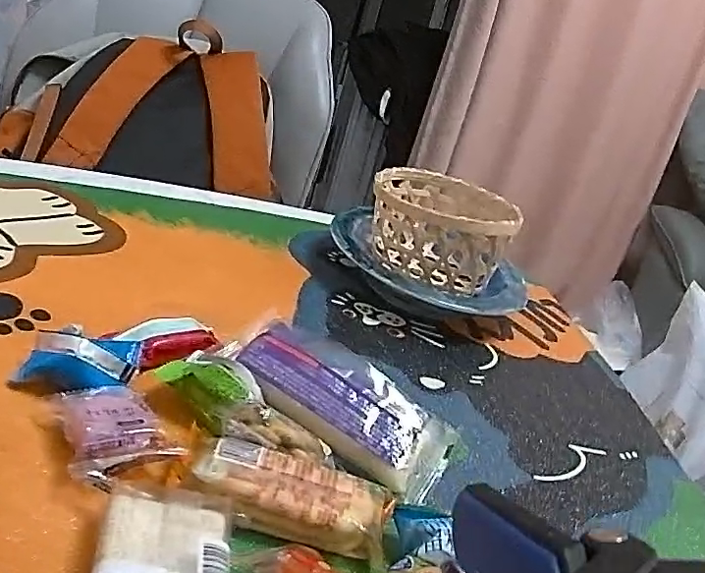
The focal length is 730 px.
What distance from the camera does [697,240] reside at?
1.954 m

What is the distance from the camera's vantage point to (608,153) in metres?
1.958

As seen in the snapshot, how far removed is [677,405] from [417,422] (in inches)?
51.19

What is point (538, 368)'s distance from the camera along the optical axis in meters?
0.532

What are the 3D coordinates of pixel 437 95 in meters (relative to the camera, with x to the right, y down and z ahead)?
(0.222, -0.474, 1.788)

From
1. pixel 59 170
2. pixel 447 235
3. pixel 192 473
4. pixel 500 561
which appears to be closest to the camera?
pixel 500 561

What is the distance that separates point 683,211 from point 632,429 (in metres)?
1.811

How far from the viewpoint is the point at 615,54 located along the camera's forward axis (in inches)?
71.05

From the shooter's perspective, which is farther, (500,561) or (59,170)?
(59,170)

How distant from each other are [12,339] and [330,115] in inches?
25.21

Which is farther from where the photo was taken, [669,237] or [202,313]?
[669,237]

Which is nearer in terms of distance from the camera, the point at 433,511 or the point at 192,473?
the point at 192,473

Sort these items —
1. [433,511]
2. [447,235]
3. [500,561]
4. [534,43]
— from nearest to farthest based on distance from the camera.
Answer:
[500,561] → [433,511] → [447,235] → [534,43]

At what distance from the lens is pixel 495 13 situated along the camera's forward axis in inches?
64.74

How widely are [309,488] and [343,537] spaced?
0.087 feet

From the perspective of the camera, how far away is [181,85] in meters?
0.891

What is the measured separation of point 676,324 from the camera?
5.093ft

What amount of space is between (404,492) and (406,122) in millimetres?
1640

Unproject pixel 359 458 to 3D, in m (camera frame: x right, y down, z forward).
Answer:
(0.005, 0.085, 0.358)

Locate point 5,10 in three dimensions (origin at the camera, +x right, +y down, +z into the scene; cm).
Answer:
(-59.1, -49.8, 111.9)

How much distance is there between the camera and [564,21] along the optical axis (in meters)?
1.713

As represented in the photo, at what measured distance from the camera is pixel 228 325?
45.3 centimetres

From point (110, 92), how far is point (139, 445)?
67.0cm
